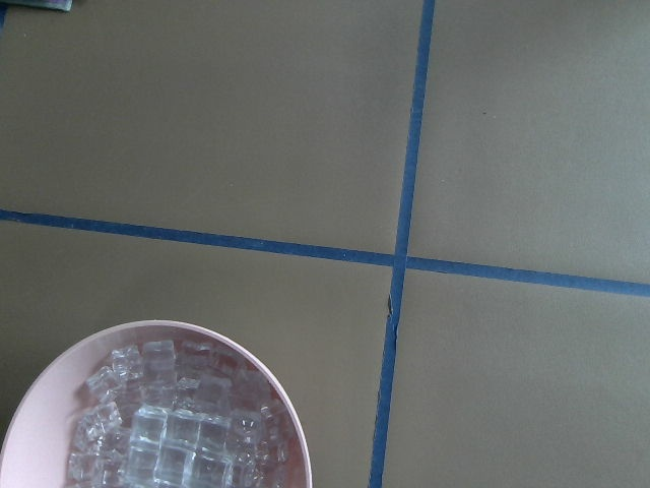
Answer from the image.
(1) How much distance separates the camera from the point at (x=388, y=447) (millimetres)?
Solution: 376 mm
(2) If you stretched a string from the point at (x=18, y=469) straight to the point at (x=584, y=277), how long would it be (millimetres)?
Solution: 438 mm
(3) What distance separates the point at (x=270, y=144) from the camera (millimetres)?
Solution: 414 mm
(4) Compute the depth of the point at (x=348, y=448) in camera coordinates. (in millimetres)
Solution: 378 mm
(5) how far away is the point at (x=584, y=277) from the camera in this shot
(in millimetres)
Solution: 381 mm
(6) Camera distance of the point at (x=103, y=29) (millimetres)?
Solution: 441 mm
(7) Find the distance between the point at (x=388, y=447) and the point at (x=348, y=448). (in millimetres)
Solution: 32 mm
